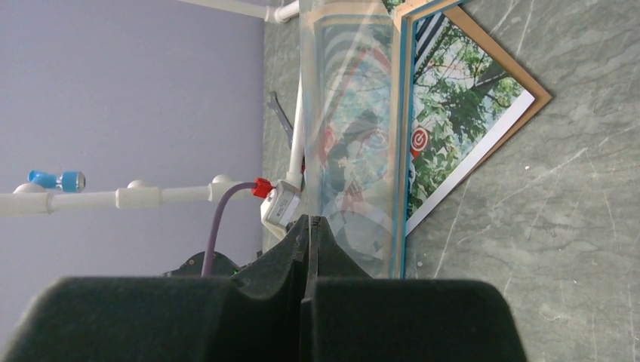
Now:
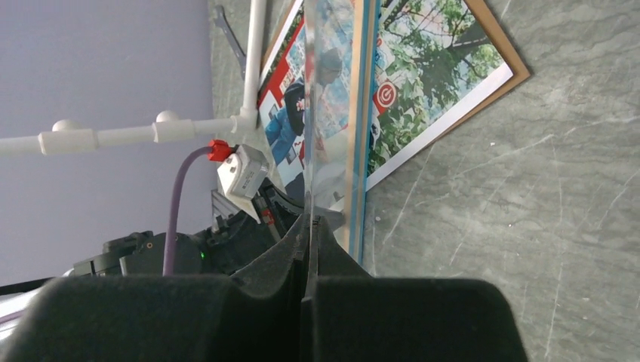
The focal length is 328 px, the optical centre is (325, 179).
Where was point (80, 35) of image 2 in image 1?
[159, 119]
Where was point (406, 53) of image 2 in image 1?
[434, 100]
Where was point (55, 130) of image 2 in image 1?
[129, 187]
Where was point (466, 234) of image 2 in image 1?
[514, 267]
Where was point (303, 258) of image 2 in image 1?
on the gripper
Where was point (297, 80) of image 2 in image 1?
[339, 141]
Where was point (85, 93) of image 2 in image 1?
[156, 165]
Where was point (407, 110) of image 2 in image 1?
[439, 150]
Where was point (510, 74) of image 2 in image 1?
[532, 99]
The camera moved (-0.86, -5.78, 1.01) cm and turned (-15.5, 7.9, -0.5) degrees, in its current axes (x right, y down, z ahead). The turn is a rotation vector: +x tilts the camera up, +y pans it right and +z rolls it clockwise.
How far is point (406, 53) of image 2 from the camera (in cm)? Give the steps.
Same point in image 1: (434, 100)
Lens distortion: small
Corrected for the turn = (434, 100) rotated by (15.5, -7.9, 0.5) degrees = (395, 3)
Disparity in y = 3 - 53 = -50 px
Pixels from centre = 3 - 179 = -176 px
Depth = (focal length * move down - pixels from centre * move ahead) / disparity = (328 * (-5.78) - (-176) * 1.01) / (-50) = (-1895.84 - (-177.76)) / (-50) = -1718.08 / (-50) = 34.4 cm
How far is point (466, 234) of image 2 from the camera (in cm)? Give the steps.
Same point in image 1: (514, 267)
Lens distortion: small
Corrected for the turn = (514, 267) rotated by (15.5, -7.9, 0.5) degrees = (452, 175)
Disparity in y = 175 - 234 = -59 px
Pixels from centre = 175 - 179 = -4 px
Depth = (focal length * move down - pixels from centre * move ahead) / disparity = (328 * (-5.78) - (-4) * 1.01) / (-59) = (-1895.84 - (-4.04)) / (-59) = -1891.8 / (-59) = 32.1 cm
